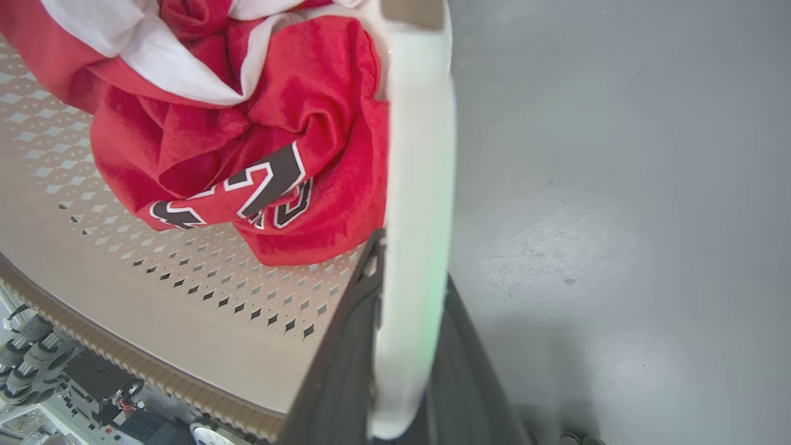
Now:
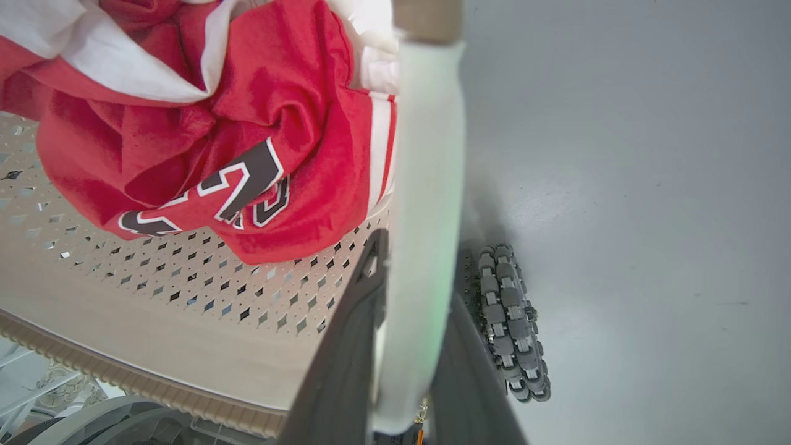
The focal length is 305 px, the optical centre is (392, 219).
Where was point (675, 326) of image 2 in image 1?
out of view
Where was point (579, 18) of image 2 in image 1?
out of view
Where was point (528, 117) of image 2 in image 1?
[702, 266]
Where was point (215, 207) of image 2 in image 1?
moved
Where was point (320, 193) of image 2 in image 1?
moved
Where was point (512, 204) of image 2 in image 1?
[627, 379]
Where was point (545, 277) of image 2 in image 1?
out of view
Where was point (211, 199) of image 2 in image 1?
moved
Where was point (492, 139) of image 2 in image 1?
[624, 284]
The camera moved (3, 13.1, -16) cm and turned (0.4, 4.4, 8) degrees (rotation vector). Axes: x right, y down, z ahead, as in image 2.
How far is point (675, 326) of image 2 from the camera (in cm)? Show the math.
Same point in image 1: out of view, so can't triangulate
Depth ~ 44.4 cm
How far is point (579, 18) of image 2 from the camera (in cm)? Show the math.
Same point in image 1: out of view, so can't triangulate
Depth ~ 32.0 cm
